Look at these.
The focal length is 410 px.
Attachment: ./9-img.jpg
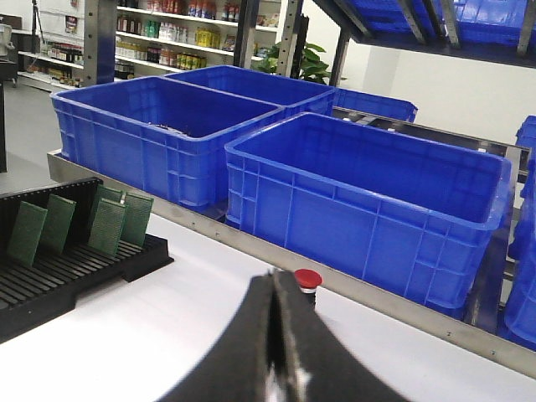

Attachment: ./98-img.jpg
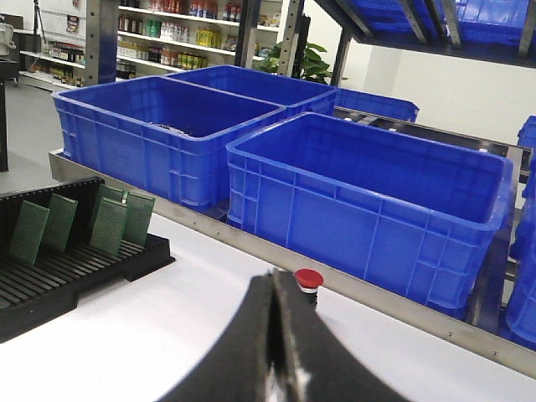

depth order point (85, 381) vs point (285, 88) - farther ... Point (285, 88)
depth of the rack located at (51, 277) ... 52.3cm
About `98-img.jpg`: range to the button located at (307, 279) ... 53.7cm
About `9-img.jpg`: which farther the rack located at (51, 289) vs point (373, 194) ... Point (373, 194)
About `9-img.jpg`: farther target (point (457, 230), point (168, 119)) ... Point (168, 119)
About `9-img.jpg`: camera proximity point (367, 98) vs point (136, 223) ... Point (136, 223)
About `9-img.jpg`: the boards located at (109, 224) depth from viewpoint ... 60.4cm
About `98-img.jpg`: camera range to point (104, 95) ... 101.0cm
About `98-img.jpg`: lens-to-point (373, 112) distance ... 211.3cm
